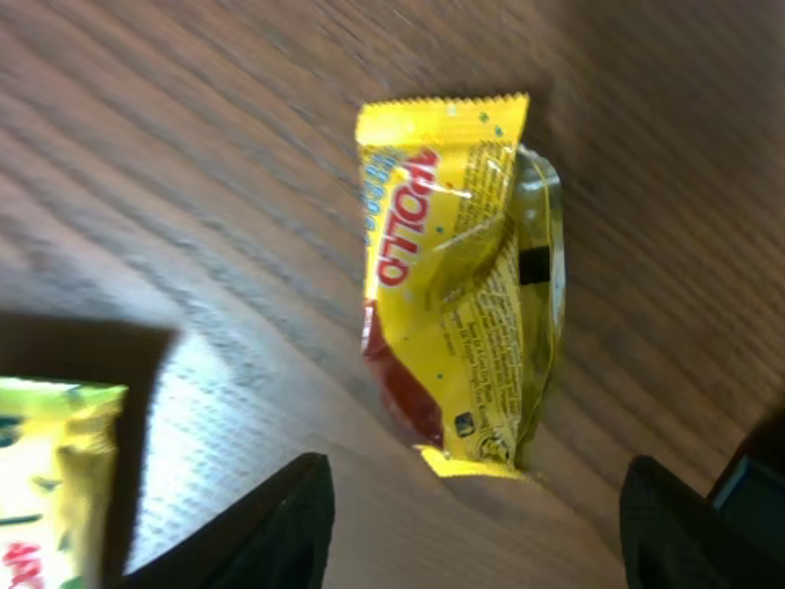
Determine the length of the crinkly yellow snack packet at pixel (463,280). No need to be exact.
9 centimetres.
Would you say the crinkly yellow snack packet at pixel (463,280) is wider than 3 centimetres? Write 1 for yes and 0 for no.
1
Camera-to-crinkly yellow snack packet at pixel (463,280) range? No need to be exact.
13 centimetres.
